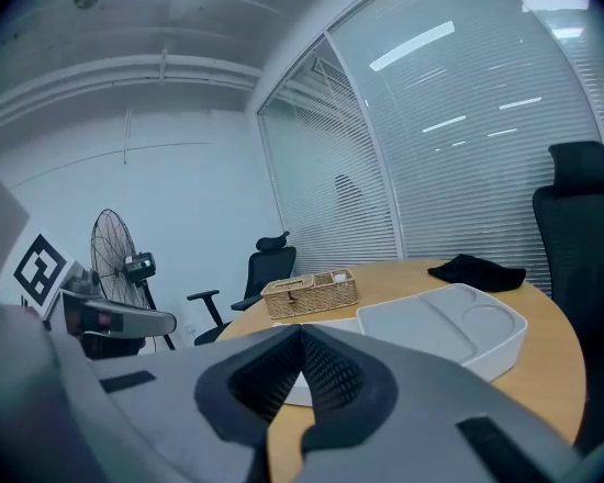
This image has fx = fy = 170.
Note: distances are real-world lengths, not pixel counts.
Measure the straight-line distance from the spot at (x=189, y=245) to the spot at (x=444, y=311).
approx 1600 mm
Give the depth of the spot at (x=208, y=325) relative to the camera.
1313 mm.
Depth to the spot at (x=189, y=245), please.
I'd say 1269 mm.
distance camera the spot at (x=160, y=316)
Estimated at 147 mm.
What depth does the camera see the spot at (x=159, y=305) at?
The depth is 1095 mm.
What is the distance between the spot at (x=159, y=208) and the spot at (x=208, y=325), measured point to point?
I get 1109 mm.
